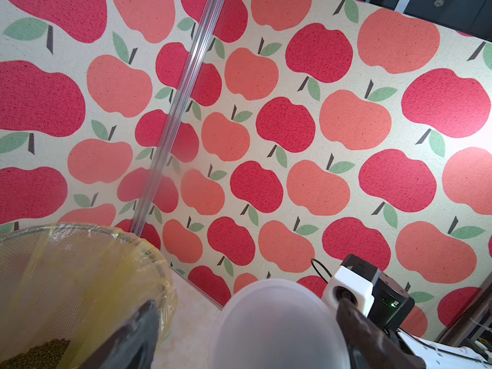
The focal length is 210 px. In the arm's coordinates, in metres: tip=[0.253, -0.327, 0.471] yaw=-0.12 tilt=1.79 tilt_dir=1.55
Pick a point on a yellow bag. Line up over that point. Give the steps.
Yellow bag: at (46, 283)
Where the gripper would land: (248, 309)
Error right in the picture ≈ -0.238 m
Error up in the picture ≈ 0.225 m
Picture right, in the arm's axes = (cos(yaw), sin(yaw)) = (cos(-0.12), sin(-0.12)) = (0.993, -0.120)
Picture up, in the arm's axes = (-sin(yaw), cos(yaw)) = (0.120, 0.993)
Move = error right * picture right + error up * picture up = -0.238 * (0.993, -0.120) + 0.225 * (0.120, 0.993) = (-0.209, 0.252) m
New position = tip + move = (0.253, -0.327) + (-0.209, 0.252) = (0.044, -0.075) m
Distance to move = sqrt((-0.209)^2 + 0.252^2) = 0.327 m
Lined up to begin with (within 0.02 m)? 0.327 >= 0.02, so no
